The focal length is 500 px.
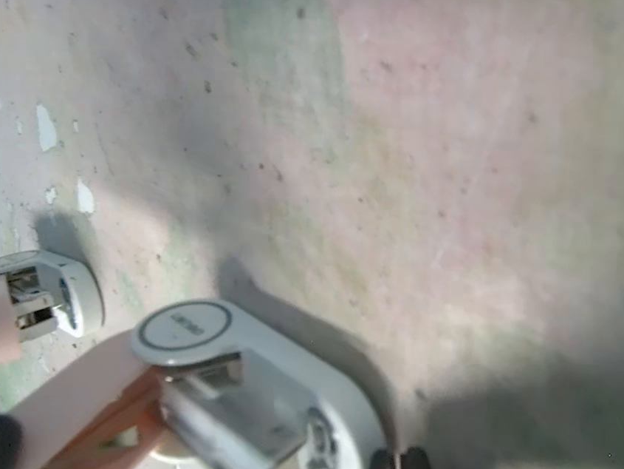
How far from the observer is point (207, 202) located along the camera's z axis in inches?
5.34

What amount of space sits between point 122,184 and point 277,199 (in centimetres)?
7.8

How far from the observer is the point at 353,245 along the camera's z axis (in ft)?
0.326

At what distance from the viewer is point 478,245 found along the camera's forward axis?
7.8 centimetres

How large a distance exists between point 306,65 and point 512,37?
0.043 m

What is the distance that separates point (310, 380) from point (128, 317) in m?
0.111

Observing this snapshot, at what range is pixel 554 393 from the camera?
0.074 metres

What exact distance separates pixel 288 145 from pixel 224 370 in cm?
4.8

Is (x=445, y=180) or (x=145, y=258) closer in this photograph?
(x=445, y=180)

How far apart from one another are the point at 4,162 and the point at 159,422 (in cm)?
20.1

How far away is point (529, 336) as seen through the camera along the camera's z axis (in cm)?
7.5

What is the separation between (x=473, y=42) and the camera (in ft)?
0.227

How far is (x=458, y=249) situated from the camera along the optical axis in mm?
81

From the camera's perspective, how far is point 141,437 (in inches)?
4.40

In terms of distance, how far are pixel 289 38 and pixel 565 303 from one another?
68mm

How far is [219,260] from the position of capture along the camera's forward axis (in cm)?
13.9

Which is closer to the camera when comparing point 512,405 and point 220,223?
point 512,405

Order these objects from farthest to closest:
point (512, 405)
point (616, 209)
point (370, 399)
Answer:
1. point (370, 399)
2. point (512, 405)
3. point (616, 209)

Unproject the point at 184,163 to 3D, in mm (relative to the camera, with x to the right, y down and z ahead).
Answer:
(-32, -18, 139)

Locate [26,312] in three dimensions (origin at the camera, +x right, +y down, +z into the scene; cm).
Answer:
(-10.1, 2.5, 20.4)

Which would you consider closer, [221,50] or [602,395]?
[602,395]

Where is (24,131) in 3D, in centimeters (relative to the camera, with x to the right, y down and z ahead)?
(-11.9, -4.2, 23.1)

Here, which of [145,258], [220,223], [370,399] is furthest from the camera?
[145,258]
